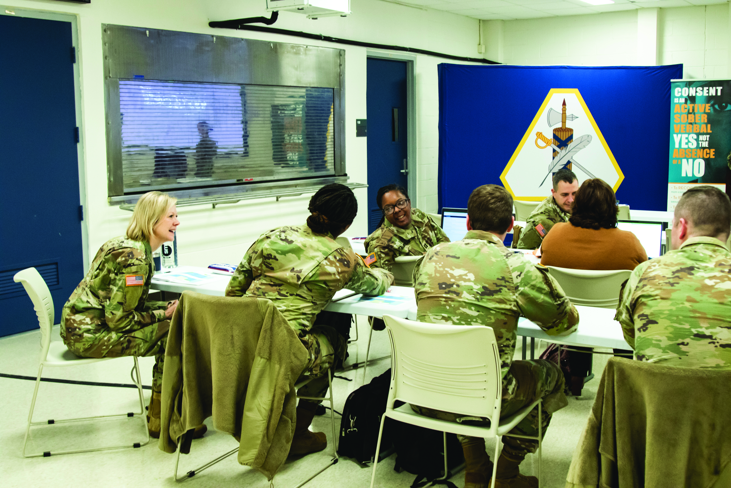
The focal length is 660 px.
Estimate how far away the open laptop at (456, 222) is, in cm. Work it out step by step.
Edges: (454, 208), (454, 241)
Real size ≈ 20.5 cm
Apparent size = 241 − 208 = 33 px
Distance = focal length × real size / apparent size = 660 × 20.5 / 33 = 410.0 cm
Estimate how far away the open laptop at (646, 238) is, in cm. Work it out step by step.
Edges: (617, 226), (663, 226)
Real size ≈ 26.4 cm
Apparent size = 663 − 617 = 46 px
Distance = focal length × real size / apparent size = 660 × 26.4 / 46 = 378.8 cm
